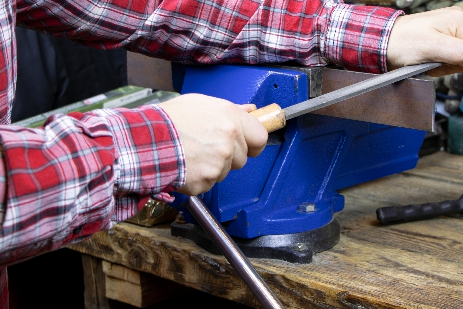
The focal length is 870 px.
Of the blue bench vise and the shirt cuff at (145,152), the one sitting further away is the blue bench vise.
The range from the camera to the vise base is 1.25 metres.
Measured from the camera, point (223,240) is 1.14 metres away.
The camera is separated from point (363,174) by 1.43 metres.
The z-distance from the camera to point (136,6) is 1.25 metres.
